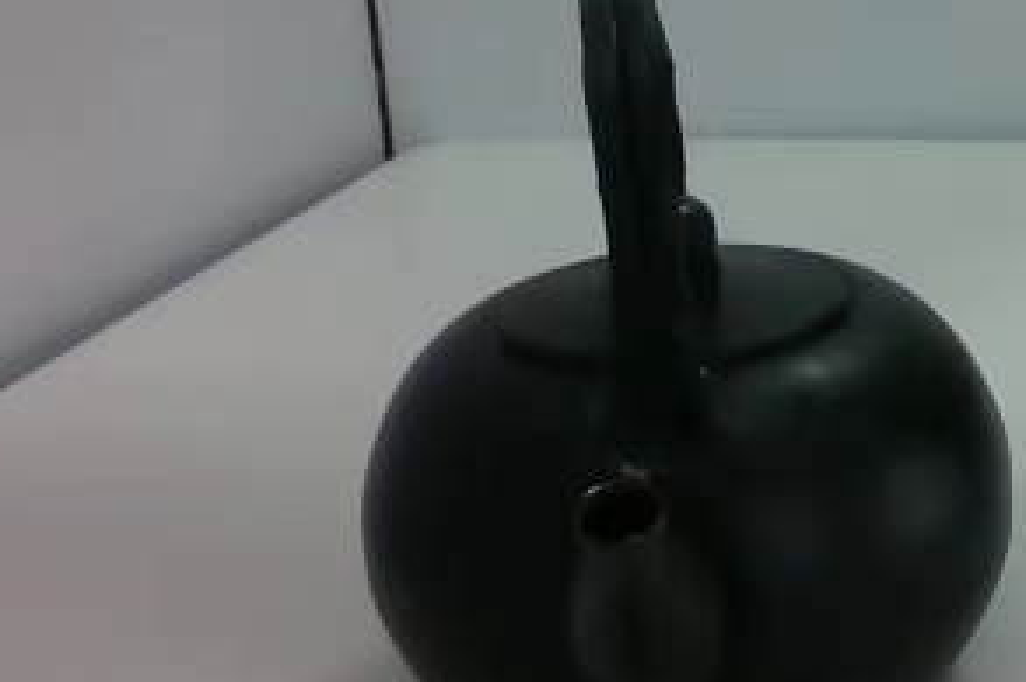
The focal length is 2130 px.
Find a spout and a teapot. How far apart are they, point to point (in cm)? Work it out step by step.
Spout: pixel (649, 599), depth ≈ 35.9 cm
Teapot: pixel (688, 491), depth ≈ 36.8 cm
Difference across the image ≈ 1.8 cm
Depth difference = 36.8 - 35.9 = 0.9 cm
Distance = √(difference across the image² + depth difference²) = √(1.8² + 0.9²) = 2.0 cm
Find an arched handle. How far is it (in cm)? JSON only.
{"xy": [656, 229], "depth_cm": 40.0}
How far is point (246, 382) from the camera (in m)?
0.666
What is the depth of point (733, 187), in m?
0.841
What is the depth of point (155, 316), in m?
0.739
